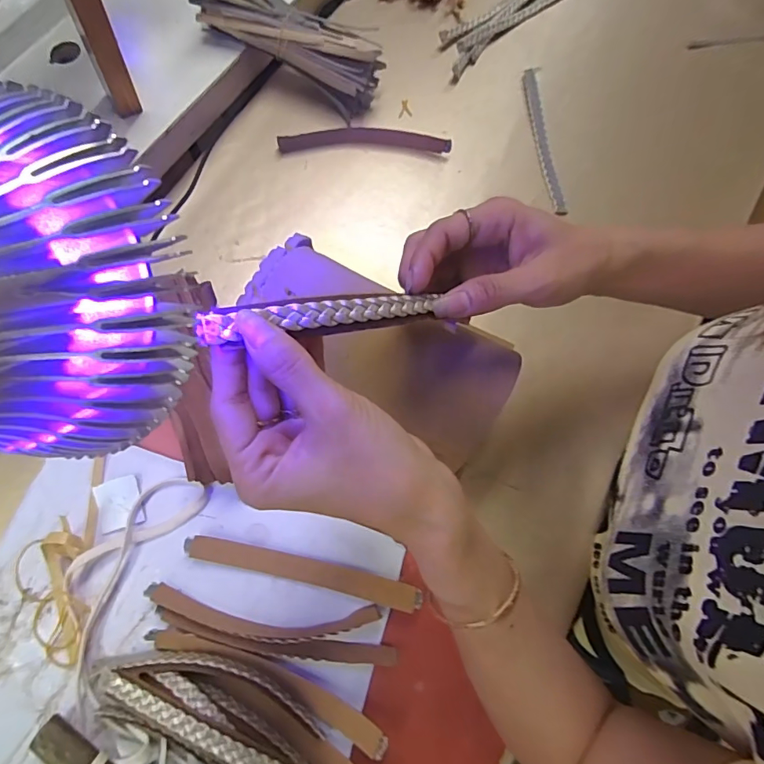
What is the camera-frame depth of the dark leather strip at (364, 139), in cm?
51.2
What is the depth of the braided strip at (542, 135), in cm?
51.5
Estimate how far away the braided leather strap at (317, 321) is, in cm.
23.0
